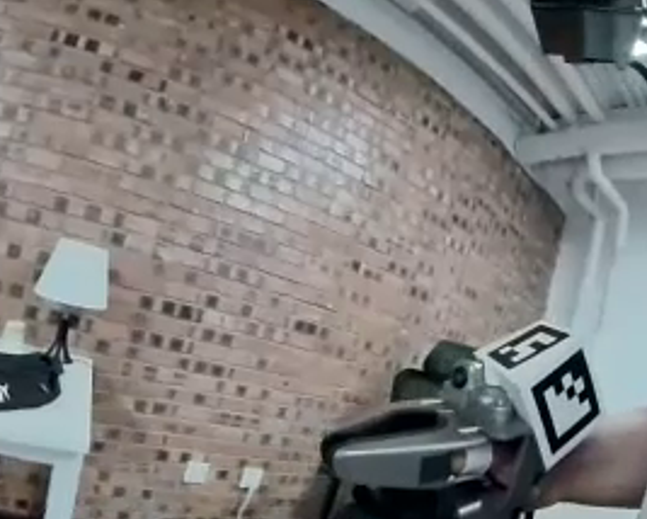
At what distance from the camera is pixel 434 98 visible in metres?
1.88

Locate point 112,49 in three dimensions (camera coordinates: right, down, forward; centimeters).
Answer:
(-63.2, -73.5, 104.3)

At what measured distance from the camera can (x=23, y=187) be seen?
34.60 inches

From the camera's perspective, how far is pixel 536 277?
248.5 centimetres

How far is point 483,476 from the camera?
0.740 feet

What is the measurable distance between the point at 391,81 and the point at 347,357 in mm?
1244

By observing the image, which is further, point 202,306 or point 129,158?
point 202,306

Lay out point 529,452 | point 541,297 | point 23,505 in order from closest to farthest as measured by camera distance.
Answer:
point 529,452
point 23,505
point 541,297

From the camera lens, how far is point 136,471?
104.1 cm

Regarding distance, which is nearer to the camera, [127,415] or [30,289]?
[30,289]

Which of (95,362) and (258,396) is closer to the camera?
(95,362)

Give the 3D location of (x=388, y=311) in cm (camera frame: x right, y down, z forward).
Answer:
(29.8, 22.8, 170.0)

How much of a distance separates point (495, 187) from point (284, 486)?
1.93 m

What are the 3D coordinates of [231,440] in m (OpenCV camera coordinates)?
(-0.329, 0.692, 1.261)

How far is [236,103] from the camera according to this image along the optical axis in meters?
1.28

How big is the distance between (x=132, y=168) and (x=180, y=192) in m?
0.18

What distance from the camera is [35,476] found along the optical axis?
0.83m

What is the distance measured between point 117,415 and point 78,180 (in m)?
0.80

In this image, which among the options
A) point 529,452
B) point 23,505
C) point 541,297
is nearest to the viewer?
point 529,452

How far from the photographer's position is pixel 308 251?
1.45 meters

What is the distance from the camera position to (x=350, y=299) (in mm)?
1569

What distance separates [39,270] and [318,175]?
3.486 feet

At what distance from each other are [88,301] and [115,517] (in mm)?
884
